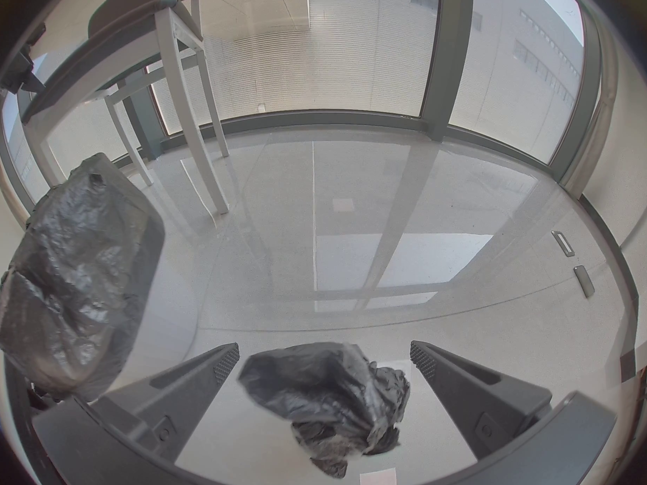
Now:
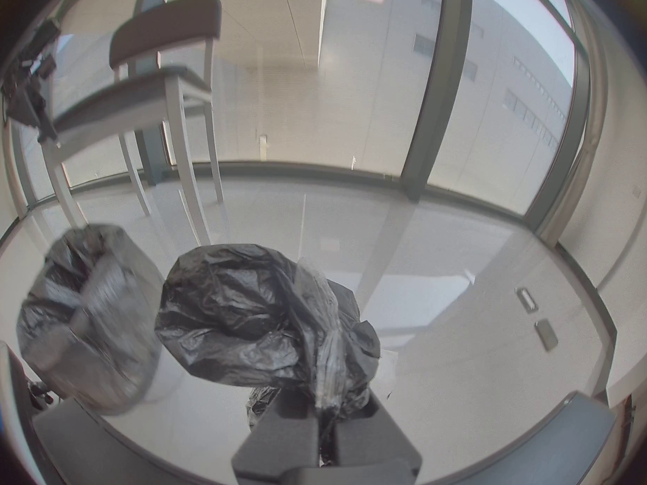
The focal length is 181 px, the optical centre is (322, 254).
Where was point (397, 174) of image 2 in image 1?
[416, 114]
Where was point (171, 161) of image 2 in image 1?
[168, 131]
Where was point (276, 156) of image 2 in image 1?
[278, 107]
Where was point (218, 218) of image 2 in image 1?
[224, 172]
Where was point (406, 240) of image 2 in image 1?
[435, 178]
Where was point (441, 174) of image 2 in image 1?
[460, 116]
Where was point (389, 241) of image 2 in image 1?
[417, 178]
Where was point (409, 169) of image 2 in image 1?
[427, 110]
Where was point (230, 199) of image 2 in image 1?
[234, 156]
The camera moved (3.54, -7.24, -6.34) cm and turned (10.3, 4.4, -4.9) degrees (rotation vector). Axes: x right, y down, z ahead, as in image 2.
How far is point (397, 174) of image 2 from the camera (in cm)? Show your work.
Match in image 1: (416, 114)
Lens distortion: too large to triangulate
Depth ≈ 98.4 cm
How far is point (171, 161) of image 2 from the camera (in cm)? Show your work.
Match in image 1: (168, 131)
Lens distortion: too large to triangulate
Depth ≈ 81.2 cm
